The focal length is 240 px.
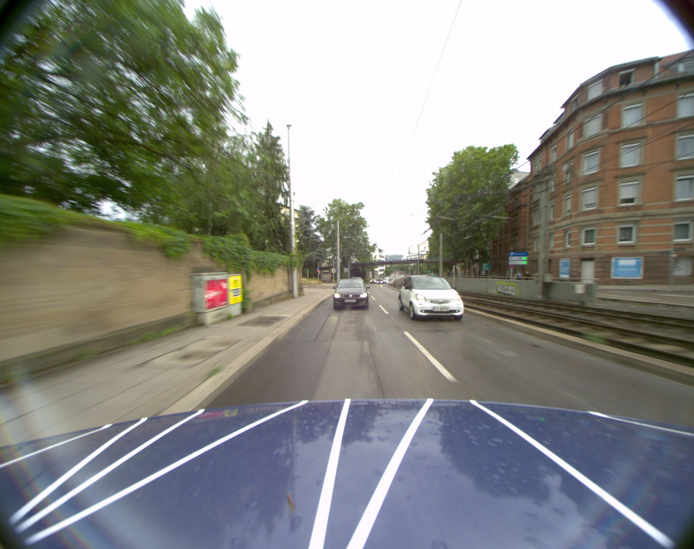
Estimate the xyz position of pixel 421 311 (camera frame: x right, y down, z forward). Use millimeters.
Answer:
(2743, 1257, 9104)

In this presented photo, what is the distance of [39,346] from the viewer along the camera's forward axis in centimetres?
357

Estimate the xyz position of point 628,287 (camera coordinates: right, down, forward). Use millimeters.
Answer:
(22312, 845, 19435)

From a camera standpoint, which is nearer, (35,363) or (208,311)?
(35,363)

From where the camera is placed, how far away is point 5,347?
3.22 metres

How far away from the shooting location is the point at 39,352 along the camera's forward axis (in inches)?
140

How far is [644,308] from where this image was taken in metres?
10.1

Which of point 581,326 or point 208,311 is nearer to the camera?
point 208,311

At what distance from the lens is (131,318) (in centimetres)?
498

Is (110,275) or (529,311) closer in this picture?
(110,275)

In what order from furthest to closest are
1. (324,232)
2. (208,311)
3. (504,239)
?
(324,232)
(504,239)
(208,311)

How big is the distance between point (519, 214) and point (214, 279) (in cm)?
4569

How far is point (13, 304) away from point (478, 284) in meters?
26.7

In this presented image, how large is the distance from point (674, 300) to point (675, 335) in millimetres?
11098

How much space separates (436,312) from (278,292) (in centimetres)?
853

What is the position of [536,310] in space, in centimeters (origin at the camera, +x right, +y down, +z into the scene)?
(830, 147, 1078)

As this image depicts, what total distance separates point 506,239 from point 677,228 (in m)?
24.5

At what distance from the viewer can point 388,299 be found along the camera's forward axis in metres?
16.1

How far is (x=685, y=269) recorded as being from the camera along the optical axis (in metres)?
20.3

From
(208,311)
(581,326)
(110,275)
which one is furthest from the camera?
(581,326)

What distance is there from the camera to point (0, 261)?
316 centimetres

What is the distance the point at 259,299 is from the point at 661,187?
108ft

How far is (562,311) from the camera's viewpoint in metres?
10.2
